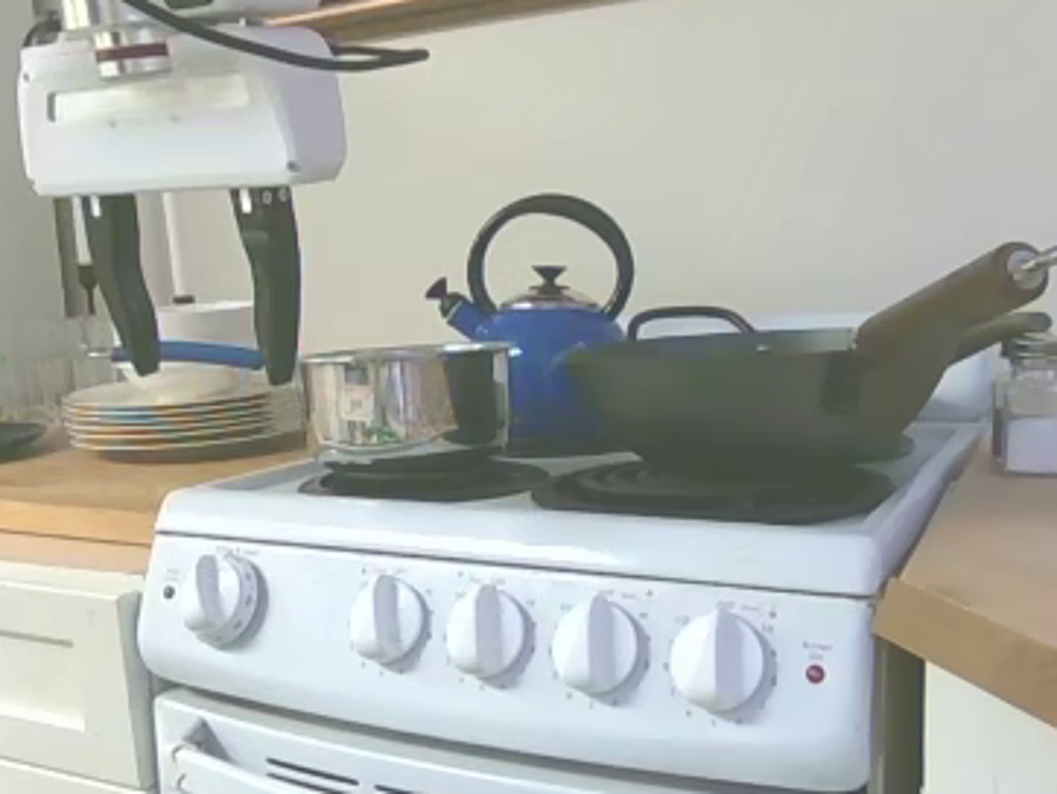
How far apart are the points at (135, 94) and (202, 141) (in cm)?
5.1
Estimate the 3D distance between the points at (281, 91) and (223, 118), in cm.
4.2
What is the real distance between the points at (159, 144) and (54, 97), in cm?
8.1
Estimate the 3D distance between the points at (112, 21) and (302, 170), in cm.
11.2
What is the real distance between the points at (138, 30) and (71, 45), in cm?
7.9
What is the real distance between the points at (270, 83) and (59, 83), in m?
0.149
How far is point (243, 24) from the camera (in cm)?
52.0
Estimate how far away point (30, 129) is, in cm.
62.1
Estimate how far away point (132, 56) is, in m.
0.555
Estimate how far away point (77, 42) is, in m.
0.607
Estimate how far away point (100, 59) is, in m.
0.564
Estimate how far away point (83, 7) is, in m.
0.543
